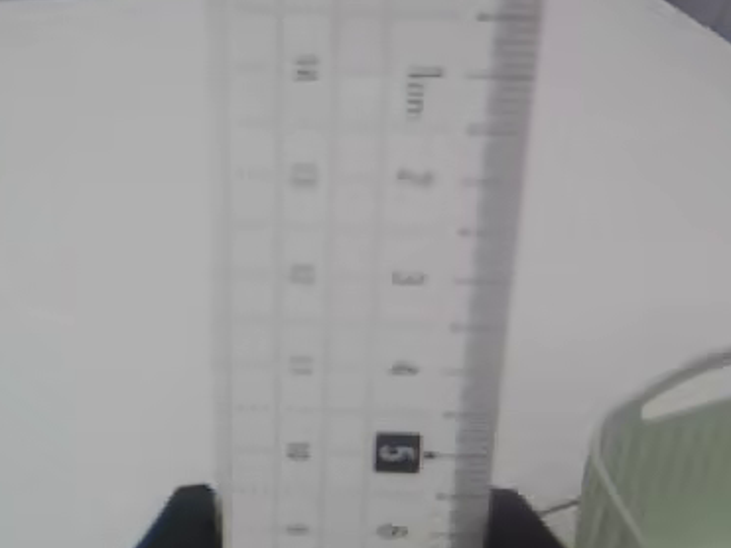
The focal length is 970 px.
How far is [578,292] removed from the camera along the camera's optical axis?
0.56 meters

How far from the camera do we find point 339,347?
108 millimetres

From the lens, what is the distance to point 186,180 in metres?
0.61

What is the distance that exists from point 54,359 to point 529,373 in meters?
0.24

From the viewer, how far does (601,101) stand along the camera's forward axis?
0.75 meters

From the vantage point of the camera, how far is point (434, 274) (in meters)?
0.10

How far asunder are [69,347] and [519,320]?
0.24 metres

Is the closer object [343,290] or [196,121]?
[343,290]

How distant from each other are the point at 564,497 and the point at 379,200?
356mm

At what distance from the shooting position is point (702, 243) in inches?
23.98

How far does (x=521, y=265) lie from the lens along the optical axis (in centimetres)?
57.1

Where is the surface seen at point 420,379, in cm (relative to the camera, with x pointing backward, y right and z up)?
(-10.9, 0.6, -1.2)

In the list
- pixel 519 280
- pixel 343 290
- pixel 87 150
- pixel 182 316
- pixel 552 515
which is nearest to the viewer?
pixel 343 290

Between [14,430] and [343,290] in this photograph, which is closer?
[343,290]

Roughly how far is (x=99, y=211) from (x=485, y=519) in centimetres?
49.8

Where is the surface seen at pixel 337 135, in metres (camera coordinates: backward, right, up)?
(-0.100, -0.003, 0.014)

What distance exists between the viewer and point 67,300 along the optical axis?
19.83 inches
